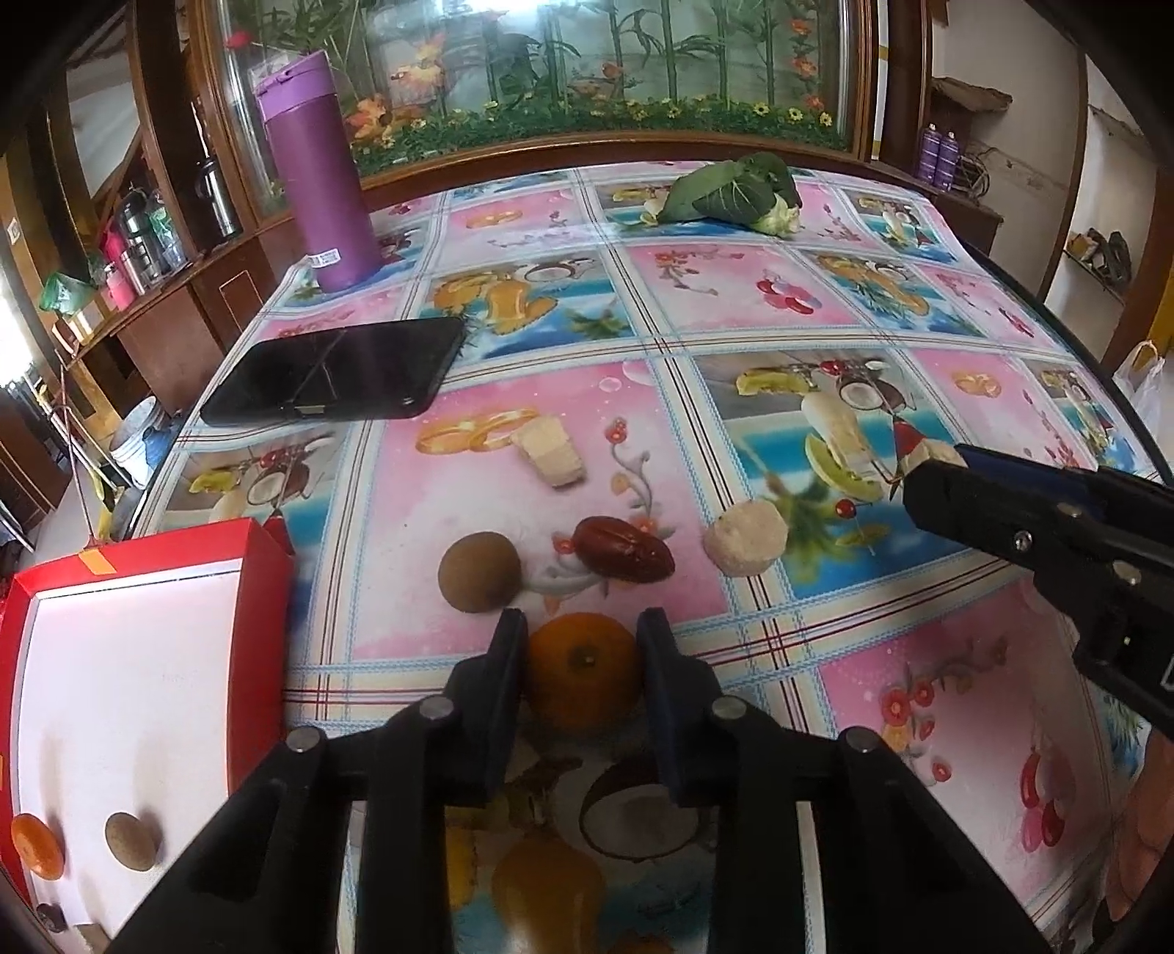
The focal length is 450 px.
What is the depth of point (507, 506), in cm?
16.1
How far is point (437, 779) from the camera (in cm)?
6.4
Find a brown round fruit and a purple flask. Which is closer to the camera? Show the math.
Brown round fruit: pixel (478, 574), depth ≈ 12.7 cm
Purple flask: pixel (344, 216), depth ≈ 27.3 cm
Comparison: 12.7 < 27.3
Answer: brown round fruit
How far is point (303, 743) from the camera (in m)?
0.06
